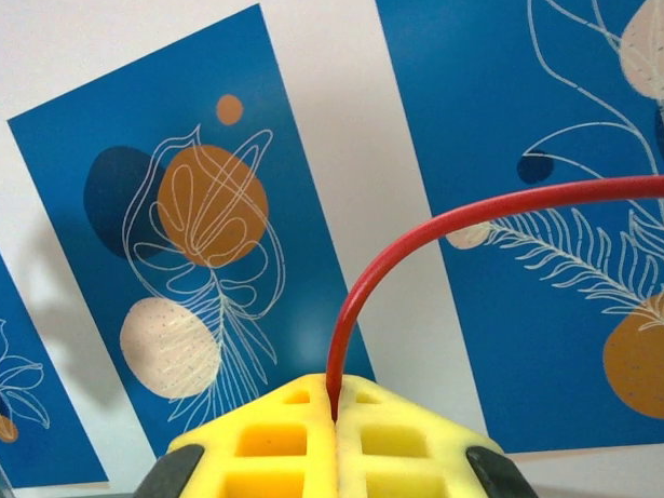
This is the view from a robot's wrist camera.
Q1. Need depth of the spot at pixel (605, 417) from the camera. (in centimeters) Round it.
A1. Roughly 51 cm from the viewpoint.

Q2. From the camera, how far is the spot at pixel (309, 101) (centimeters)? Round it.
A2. 49 cm.

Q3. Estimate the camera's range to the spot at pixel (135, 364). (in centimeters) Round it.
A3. The camera is 67 cm from the spot at pixel (135, 364).

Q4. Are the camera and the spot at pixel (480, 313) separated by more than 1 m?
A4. nope

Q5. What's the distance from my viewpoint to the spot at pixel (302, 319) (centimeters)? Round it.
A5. That's 57 cm.

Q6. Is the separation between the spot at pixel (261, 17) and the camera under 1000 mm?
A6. yep

